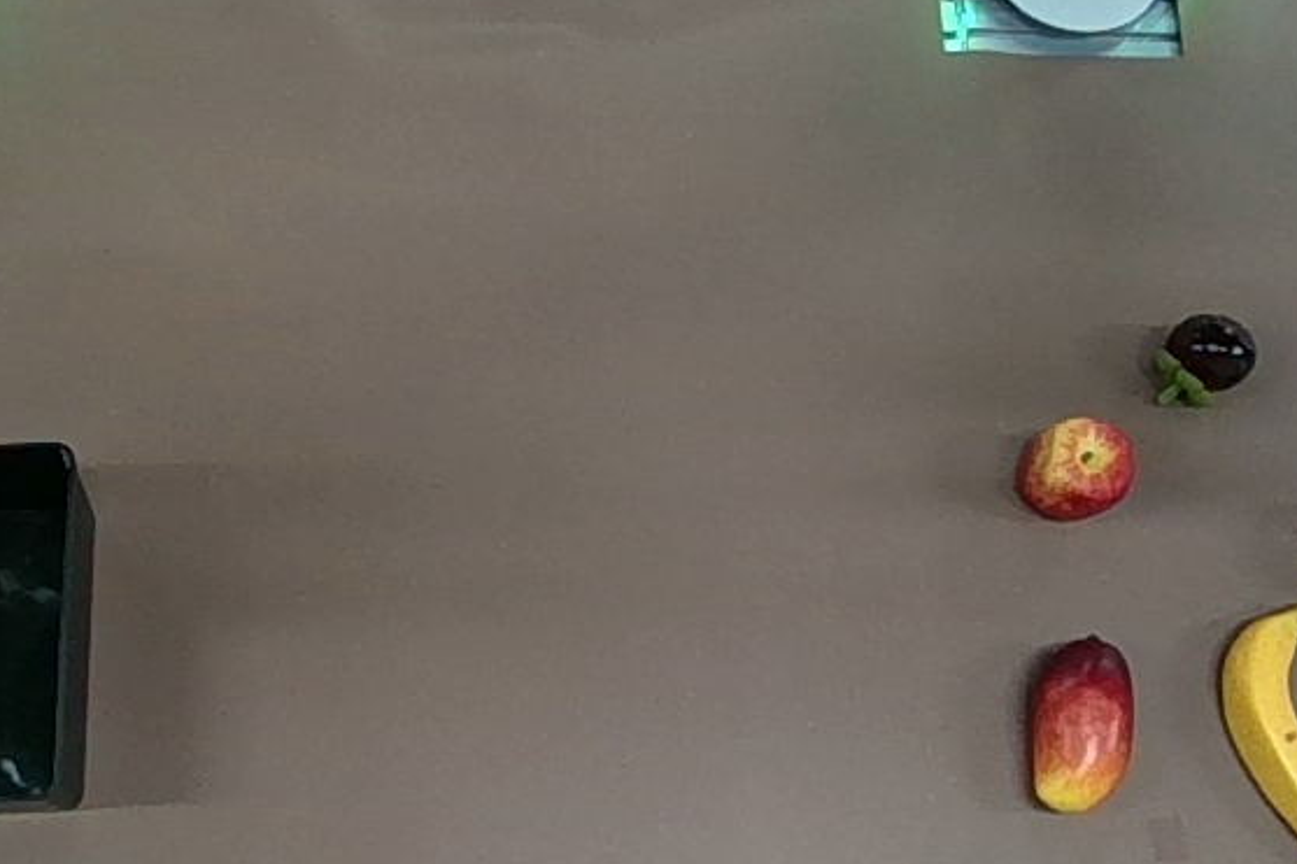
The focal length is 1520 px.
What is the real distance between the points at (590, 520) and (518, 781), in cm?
20.2
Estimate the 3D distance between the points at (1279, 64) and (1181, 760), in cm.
60.2
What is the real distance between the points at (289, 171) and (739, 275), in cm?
36.6
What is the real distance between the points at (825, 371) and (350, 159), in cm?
41.1
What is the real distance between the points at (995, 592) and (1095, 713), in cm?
12.3
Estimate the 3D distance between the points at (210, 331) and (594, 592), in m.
0.36
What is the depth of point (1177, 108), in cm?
123.3
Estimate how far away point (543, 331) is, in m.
1.17
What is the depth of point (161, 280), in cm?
118.5
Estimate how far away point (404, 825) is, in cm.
104.7
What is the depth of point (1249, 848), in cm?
104.4
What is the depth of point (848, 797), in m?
1.05
